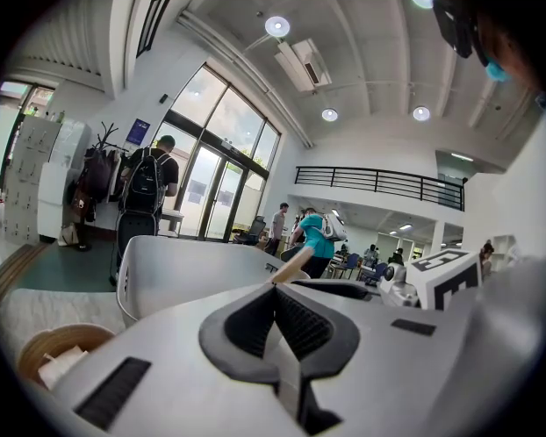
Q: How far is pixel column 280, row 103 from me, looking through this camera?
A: 357.7 cm
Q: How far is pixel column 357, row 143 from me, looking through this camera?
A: 421.6 cm
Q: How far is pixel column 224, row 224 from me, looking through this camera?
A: 383.2 cm
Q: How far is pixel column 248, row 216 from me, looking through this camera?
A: 450.1 cm
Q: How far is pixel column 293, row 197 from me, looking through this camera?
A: 590.6 cm
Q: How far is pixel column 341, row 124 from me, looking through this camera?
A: 460.6 cm
